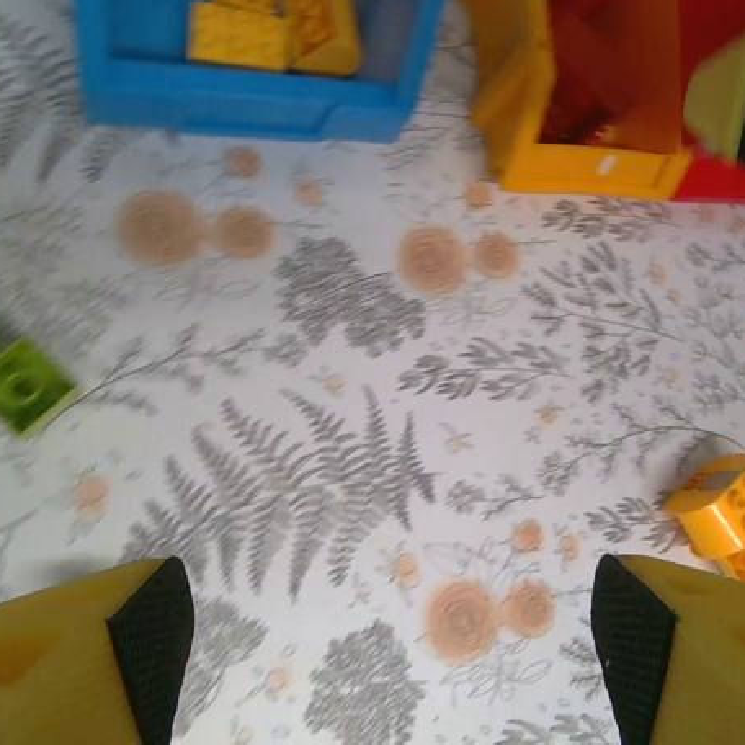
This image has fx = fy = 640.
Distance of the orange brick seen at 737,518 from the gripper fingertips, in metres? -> Approximately 0.330 metres.
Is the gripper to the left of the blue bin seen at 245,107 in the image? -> No
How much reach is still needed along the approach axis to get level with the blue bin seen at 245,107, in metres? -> Around 0.240 metres to go.
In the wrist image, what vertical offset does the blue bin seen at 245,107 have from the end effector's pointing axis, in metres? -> Move 0.047 metres up.
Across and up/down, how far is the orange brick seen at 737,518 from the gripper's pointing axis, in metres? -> It's 0.197 metres right and 0.164 metres down.
